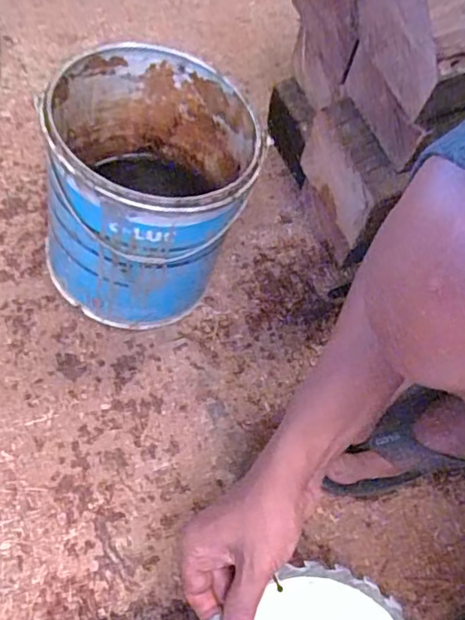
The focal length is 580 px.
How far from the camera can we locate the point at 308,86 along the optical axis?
721mm

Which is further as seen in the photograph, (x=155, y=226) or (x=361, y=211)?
(x=361, y=211)

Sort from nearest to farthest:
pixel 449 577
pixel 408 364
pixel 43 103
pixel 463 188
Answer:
pixel 463 188
pixel 408 364
pixel 43 103
pixel 449 577

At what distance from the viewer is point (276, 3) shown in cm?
95.0

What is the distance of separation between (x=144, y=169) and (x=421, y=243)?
0.51 m

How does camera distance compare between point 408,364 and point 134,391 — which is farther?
point 134,391

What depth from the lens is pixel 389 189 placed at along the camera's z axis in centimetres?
56.8

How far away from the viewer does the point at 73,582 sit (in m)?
0.51

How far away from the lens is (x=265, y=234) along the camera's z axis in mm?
735

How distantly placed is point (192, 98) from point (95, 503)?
16.29 inches

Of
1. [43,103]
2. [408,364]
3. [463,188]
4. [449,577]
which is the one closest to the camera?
[463,188]

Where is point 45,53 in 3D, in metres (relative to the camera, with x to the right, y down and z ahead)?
(-0.257, -0.338, 0.839)

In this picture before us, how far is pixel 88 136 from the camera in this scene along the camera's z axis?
0.62 metres

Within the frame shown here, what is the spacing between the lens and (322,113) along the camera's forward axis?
610 millimetres

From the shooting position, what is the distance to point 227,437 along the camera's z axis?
0.58 metres

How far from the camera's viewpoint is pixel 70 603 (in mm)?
497

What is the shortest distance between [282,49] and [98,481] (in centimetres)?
66.5

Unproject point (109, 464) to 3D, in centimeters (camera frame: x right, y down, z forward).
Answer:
(-12.6, 16.2, 56.5)

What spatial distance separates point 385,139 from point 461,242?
0.43m

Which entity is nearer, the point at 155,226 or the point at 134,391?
the point at 155,226

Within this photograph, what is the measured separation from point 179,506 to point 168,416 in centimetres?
9.4

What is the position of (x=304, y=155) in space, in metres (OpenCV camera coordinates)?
(0.076, -0.158, 0.651)

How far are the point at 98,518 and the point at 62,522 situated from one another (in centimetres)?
3.4
